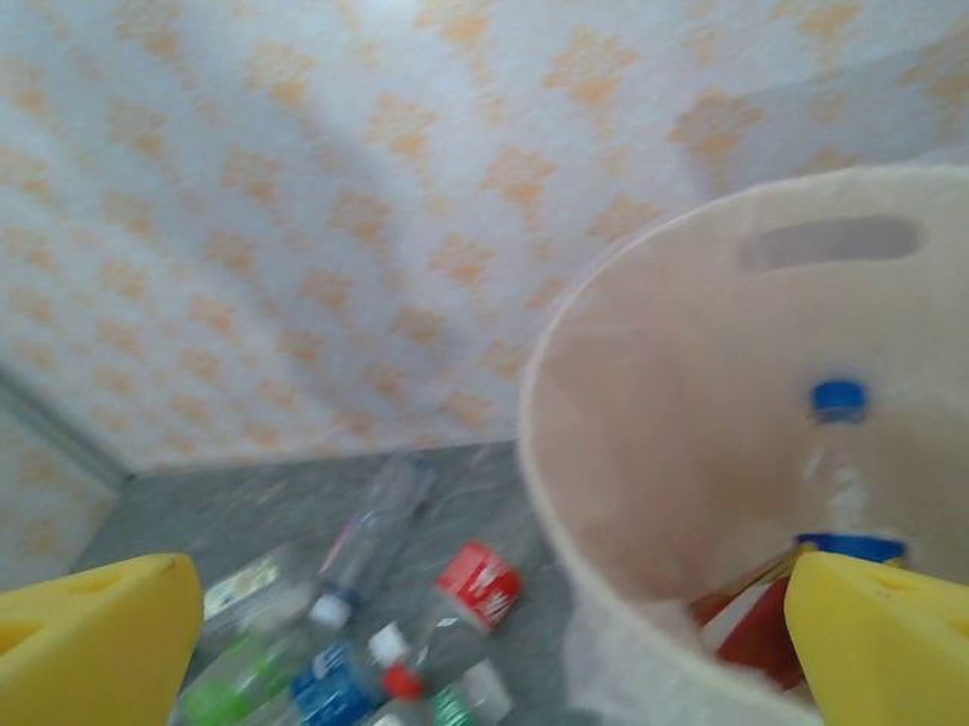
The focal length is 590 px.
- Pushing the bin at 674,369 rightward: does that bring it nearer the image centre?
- No
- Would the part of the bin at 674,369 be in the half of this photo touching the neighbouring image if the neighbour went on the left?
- No
